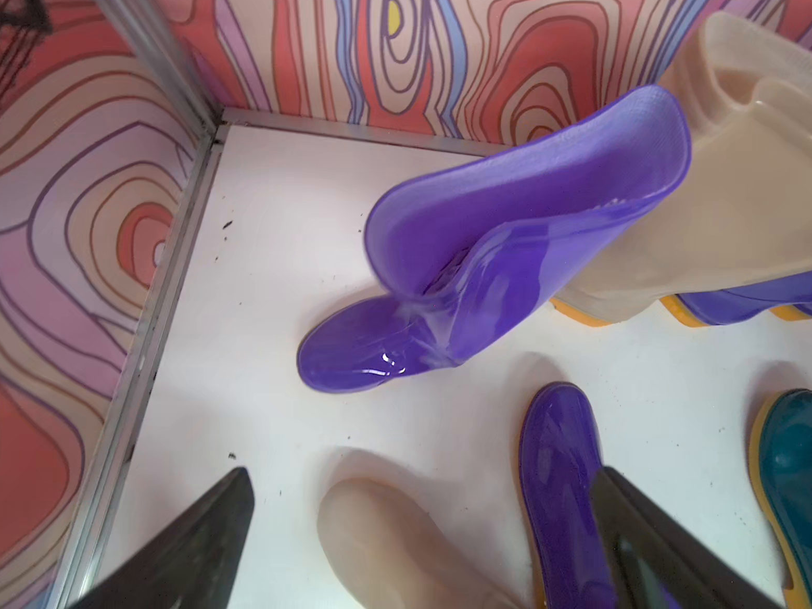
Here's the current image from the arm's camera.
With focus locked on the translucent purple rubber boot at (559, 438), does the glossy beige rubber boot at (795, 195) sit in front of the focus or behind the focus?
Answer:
in front of the focus
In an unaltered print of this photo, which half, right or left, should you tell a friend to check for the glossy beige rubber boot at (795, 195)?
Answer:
right
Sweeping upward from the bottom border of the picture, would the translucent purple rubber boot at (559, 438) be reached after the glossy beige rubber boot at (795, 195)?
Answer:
no
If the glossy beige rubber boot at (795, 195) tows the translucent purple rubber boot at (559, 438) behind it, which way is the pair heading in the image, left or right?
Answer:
right
